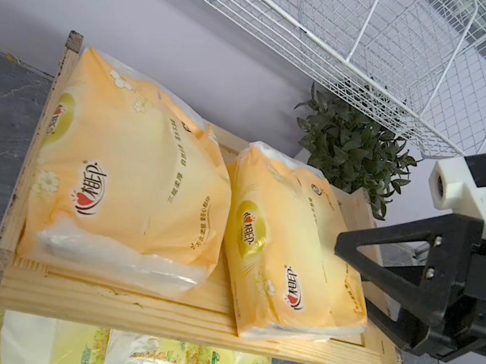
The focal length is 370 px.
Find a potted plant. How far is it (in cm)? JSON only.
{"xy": [357, 151], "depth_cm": 49.0}
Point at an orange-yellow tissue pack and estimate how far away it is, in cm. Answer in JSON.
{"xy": [130, 196], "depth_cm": 19.7}
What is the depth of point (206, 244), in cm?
21.6
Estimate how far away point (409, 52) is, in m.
0.50
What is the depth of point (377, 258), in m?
0.27
